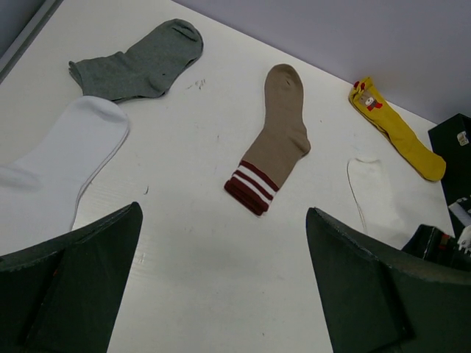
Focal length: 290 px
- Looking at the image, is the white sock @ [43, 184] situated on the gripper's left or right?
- Left
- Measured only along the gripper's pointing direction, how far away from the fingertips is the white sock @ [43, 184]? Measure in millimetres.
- 130 millimetres
